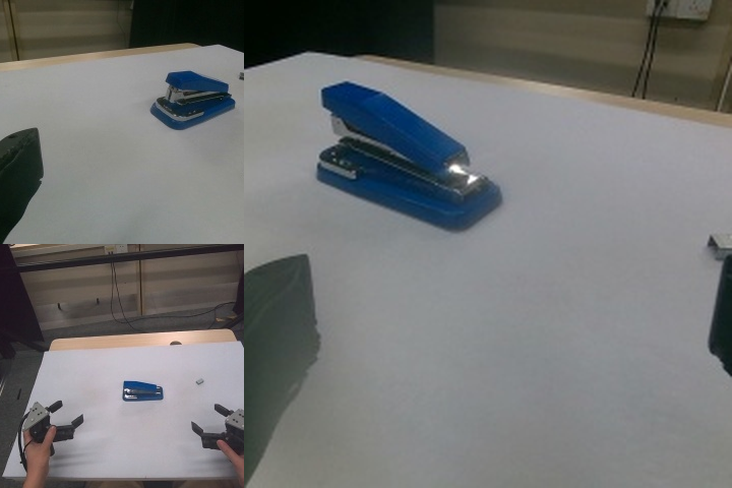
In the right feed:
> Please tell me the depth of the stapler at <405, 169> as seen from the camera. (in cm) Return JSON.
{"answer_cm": 27.3}
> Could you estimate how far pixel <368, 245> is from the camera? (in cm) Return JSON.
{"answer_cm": 24.4}
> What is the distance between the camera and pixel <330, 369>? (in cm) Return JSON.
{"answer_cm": 17.5}
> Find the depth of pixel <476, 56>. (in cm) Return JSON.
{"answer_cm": 165.5}
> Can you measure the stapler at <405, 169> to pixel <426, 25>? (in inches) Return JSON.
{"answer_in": 49.1}
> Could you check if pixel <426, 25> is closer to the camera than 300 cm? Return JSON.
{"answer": true}
